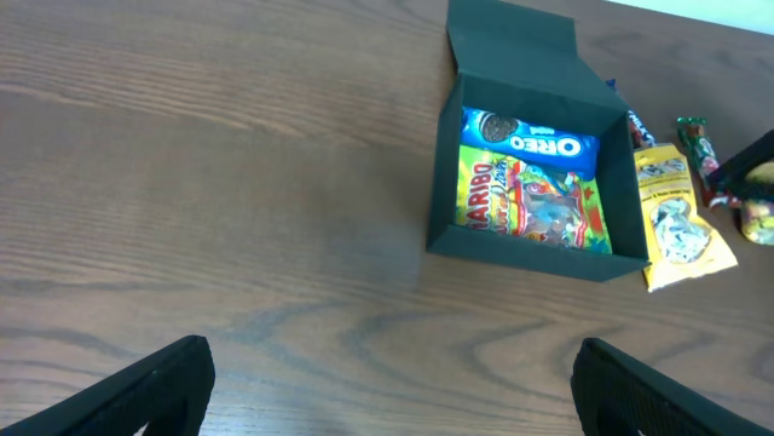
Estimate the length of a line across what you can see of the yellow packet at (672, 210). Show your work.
Real size ≈ 15.9 cm
Edges: (653, 148), (693, 277)
Apparent size = sqrt((693 - 653)^2 + (277 - 148)^2) = 135 px
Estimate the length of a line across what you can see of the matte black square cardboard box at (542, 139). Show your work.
Real size ≈ 20.9 cm
Edges: (438, 130), (632, 148)
Apparent size = sqrt((632 - 438)^2 + (148 - 130)^2) = 195 px
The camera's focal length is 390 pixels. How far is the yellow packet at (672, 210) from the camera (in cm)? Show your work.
Distance = focal length * real size / apparent size = 390 * 15.9 / 135 = 45.9 cm
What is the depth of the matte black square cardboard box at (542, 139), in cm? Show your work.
Distance = focal length * real size / apparent size = 390 * 20.9 / 195 = 41.8 cm
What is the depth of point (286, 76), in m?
0.47
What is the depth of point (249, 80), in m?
0.46
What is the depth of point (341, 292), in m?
0.39
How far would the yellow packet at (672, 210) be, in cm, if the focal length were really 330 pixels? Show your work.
Distance = focal length * real size / apparent size = 330 * 15.9 / 135 = 38.9 cm
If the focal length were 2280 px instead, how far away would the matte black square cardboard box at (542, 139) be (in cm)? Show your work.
Distance = focal length * real size / apparent size = 2280 * 20.9 / 195 = 244.4 cm
